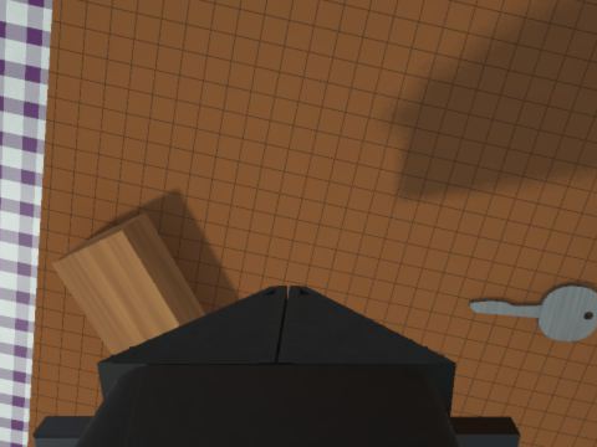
- From the camera's point of view, which is nearer: the spot at pixel (x=458, y=364) or the block at (x=128, y=284)?
- It's the block at (x=128, y=284).
- Which one is closer up, the spot at pixel (x=393, y=322) or the spot at pixel (x=556, y=0)?
- the spot at pixel (x=556, y=0)
- Distance between the block at (x=128, y=284) and the spot at pixel (x=27, y=78) please
[cm]
- Around 9.1 centimetres, point to point.
- Please estimate how far the spot at pixel (x=534, y=24) lies from the key at (x=554, y=311). [cm]
- I'd say 11.7 centimetres.
- I'd like the distance from the camera to the key at (x=554, y=311). [cm]
- Maybe 20.9 centimetres.
- How far does the camera sit from the spot at pixel (x=163, y=308), in cm?
- 19.3 centimetres.
- Depth estimate for the spot at pixel (x=27, y=78), please. [cm]
- It's roughly 19.6 centimetres from the lens.
- I'm checking: the spot at pixel (x=534, y=24) further than 8 centimetres from the camera? Answer yes or no.
- Yes
